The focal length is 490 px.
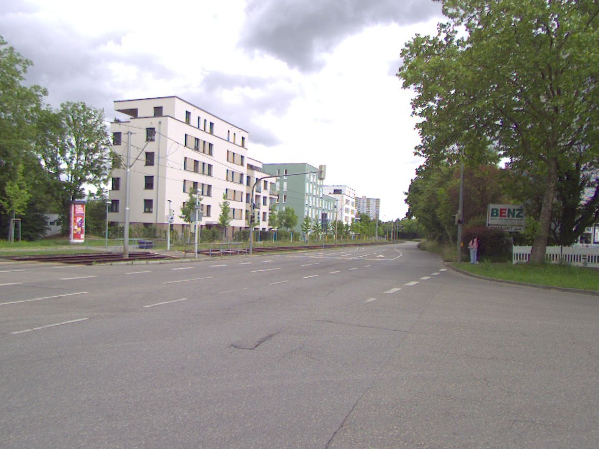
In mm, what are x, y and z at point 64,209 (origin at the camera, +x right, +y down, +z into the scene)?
(-26250, -1657, 52380)

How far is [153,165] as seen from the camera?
6002 centimetres

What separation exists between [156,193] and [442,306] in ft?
176

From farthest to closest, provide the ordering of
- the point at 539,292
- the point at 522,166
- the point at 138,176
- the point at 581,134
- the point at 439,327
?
the point at 138,176
the point at 522,166
the point at 581,134
the point at 539,292
the point at 439,327

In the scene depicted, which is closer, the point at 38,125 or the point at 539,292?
the point at 539,292

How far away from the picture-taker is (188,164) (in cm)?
6568

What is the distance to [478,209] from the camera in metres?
38.1

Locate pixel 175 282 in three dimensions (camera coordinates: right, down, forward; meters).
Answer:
(-3.37, 1.51, 12.98)

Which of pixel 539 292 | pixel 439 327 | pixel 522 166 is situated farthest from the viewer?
pixel 522 166

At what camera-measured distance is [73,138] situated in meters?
51.7

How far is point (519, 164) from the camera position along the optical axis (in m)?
27.8

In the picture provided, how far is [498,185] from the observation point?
30.7 metres

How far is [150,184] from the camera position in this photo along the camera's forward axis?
5994 cm

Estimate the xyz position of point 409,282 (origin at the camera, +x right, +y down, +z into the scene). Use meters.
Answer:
(3.34, 1.73, 15.90)

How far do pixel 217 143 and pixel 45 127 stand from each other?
27190 millimetres

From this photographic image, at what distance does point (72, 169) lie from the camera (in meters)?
47.9

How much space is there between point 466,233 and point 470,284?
16987 millimetres

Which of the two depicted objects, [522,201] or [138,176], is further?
[138,176]

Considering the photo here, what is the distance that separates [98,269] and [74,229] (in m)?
32.2

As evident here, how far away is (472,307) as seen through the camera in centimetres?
1058

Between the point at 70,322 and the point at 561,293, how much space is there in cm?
1292

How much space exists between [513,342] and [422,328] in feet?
4.17

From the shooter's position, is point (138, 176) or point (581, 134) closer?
point (581, 134)
